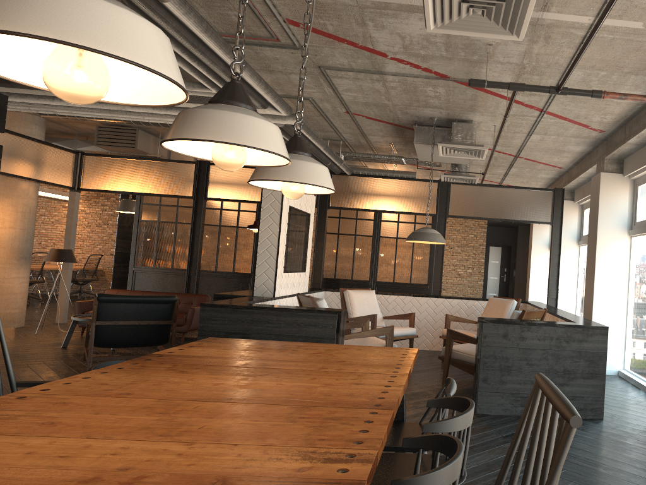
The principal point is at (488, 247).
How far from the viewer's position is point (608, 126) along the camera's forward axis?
6382 millimetres

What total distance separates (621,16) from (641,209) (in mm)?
3490

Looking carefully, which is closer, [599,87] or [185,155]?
[185,155]

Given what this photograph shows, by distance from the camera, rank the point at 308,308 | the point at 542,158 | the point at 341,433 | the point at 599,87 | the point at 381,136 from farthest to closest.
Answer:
the point at 542,158, the point at 381,136, the point at 599,87, the point at 308,308, the point at 341,433

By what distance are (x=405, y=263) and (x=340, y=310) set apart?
5198 mm

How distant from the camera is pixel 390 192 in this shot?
8.79 metres

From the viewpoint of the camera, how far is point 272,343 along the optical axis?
9.28ft

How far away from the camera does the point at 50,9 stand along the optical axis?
82 centimetres

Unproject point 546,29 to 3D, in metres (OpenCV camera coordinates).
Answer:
(0.42, -1.65, 3.98)

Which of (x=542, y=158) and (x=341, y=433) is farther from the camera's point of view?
(x=542, y=158)

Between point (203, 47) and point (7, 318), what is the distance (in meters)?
6.52

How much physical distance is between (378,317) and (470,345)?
1999 millimetres

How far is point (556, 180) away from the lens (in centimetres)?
1018

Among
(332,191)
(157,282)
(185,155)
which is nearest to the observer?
(185,155)

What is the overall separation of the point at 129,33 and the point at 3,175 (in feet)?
30.1

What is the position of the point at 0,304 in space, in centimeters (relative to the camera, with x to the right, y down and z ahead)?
(-694, 80, 745)

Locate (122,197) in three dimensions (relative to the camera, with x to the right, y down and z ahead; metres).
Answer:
(-9.15, -1.24, 13.07)

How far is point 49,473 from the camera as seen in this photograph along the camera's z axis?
105cm

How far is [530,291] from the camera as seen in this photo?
12.5 meters

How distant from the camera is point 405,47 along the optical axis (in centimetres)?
446

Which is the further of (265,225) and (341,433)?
(265,225)

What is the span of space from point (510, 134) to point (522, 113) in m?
0.92

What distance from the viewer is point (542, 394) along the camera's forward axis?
43.9 inches
